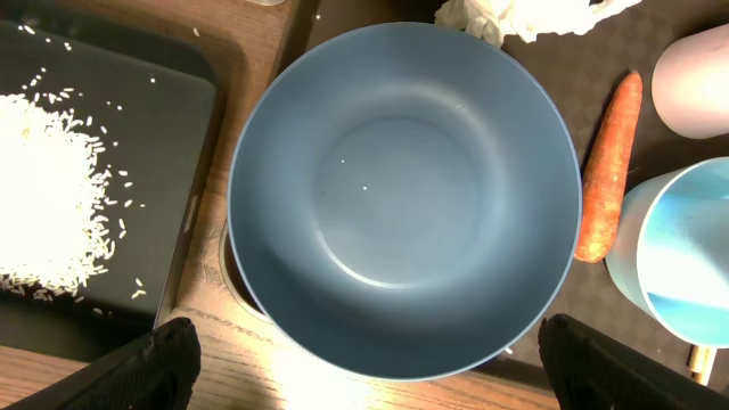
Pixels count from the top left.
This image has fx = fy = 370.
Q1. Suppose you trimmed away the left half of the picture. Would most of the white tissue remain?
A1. Yes

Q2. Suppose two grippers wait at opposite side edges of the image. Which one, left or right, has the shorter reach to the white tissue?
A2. Right

